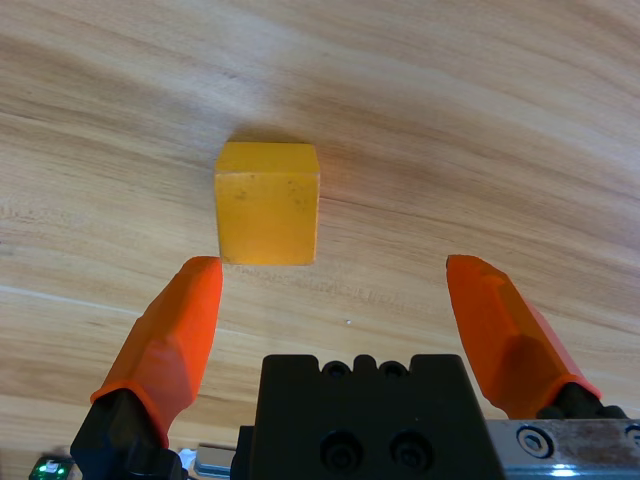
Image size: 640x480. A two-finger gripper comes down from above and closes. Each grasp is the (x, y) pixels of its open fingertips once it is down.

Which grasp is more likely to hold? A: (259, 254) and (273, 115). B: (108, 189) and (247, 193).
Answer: A

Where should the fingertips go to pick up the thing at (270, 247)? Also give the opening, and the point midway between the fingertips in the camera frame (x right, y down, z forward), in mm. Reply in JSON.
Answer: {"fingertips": [[203, 190], [339, 191]], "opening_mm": 61, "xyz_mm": [-21, -26, 176]}

